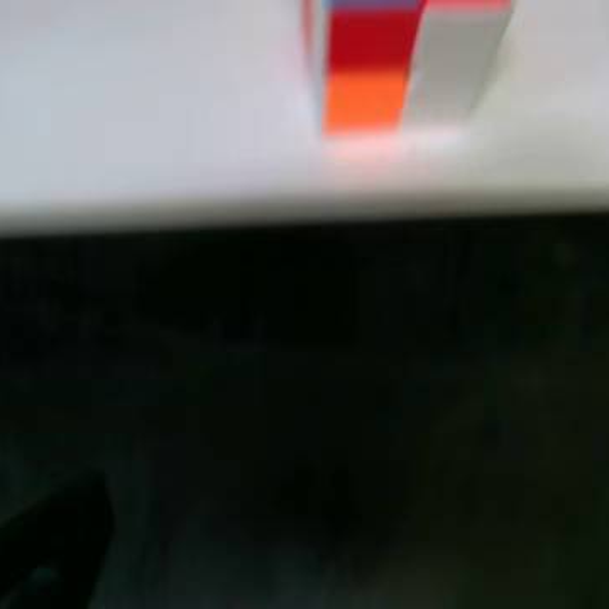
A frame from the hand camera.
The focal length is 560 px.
### Give the horizontal offset in the image from the fingertips to the colour cube. Report lengths in centimetres.
Right: 0.9 cm

### Gripper vs the colour cube in the camera picture: move up or move down to point straight at it?
A) up
B) down
A

### Tell me how much farther the gripper must advance to line up with the colour cube.
A) 10.8 cm
B) 5.5 cm
A

